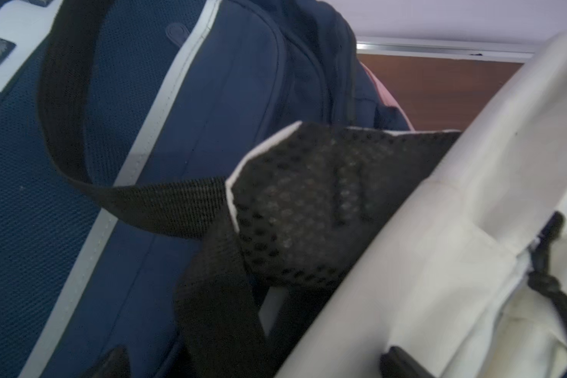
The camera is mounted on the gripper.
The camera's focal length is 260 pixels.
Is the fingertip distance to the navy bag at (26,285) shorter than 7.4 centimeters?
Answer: No
